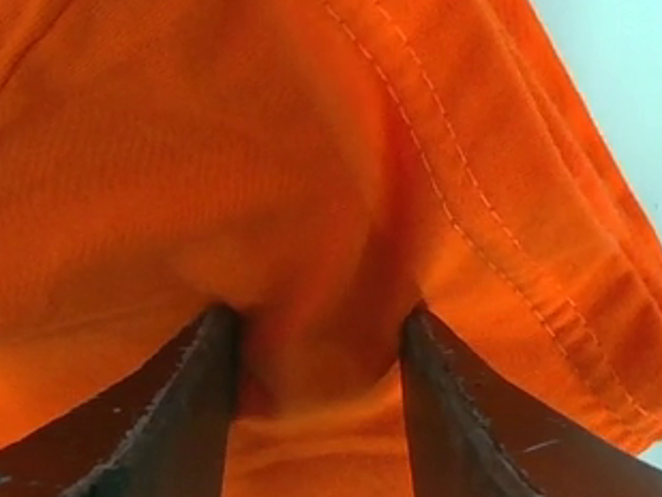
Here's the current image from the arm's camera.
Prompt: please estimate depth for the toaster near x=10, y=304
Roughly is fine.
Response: This photo doesn't show any toaster.

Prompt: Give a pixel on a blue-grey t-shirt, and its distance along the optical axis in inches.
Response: No blue-grey t-shirt in view, so I can't say.

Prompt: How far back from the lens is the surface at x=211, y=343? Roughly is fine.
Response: ~5 in

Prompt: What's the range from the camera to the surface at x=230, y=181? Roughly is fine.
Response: ~6 in

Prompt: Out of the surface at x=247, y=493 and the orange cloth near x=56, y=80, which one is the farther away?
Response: the surface at x=247, y=493

